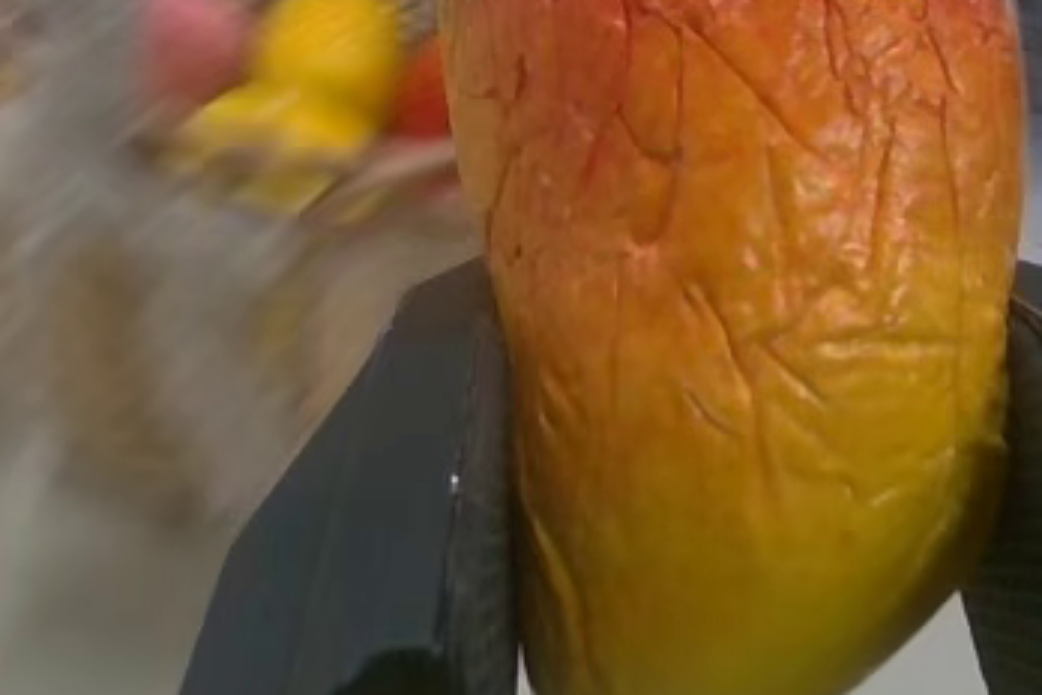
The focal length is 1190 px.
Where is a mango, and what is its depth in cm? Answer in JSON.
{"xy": [720, 109], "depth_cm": 6.9}
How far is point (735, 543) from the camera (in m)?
0.07
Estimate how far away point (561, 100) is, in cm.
7.2
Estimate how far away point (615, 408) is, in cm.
6.9
